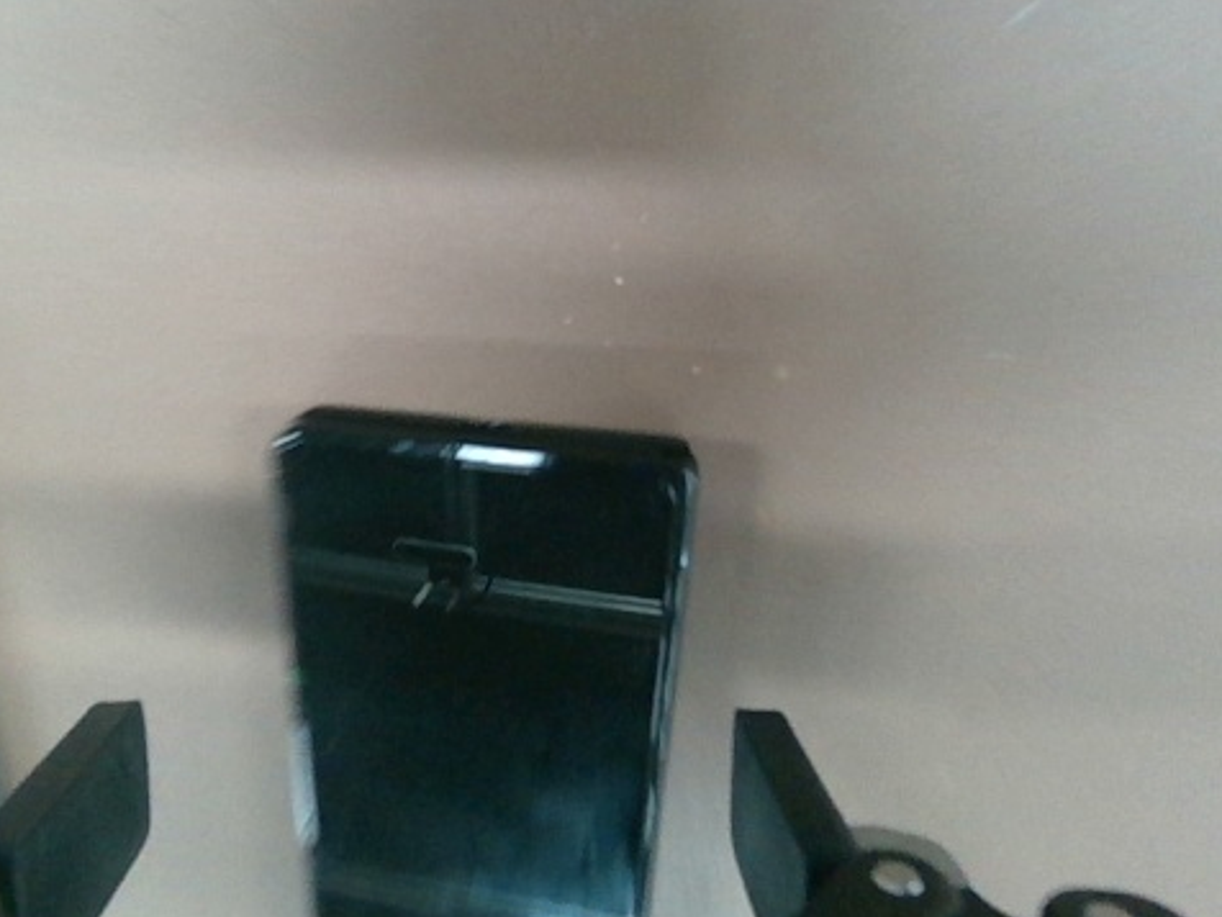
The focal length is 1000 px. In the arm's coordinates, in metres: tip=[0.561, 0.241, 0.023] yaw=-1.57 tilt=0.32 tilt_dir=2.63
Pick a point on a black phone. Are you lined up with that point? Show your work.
Black phone: pixel (483, 705)
Going straight down, the gripper lands at: (466, 675)
Error right in the image: about 0.003 m
Error up in the image: about -0.007 m
Image right, in the arm's axes = (cos(yaw), sin(yaw)) = (cos(-1.57), sin(-1.57)) = (0.001, -1.000)
Image up, in the arm's axes = (-sin(yaw), cos(yaw)) = (1.000, 0.001)
Move = error right * image right + error up * image up = 0.003 * (0.001, -1.000) + (-0.007) * (1.000, 0.001) = (-0.007, -0.003) m
Goal = tip + move = (0.561, 0.241) + (-0.007, -0.003) = (0.554, 0.238) m
Distance to move = sqrt((-0.007)^2 + (-0.003)^2) = 0.008 m
Lined up (within 0.02 m)? 0.008 < 0.02, so yes
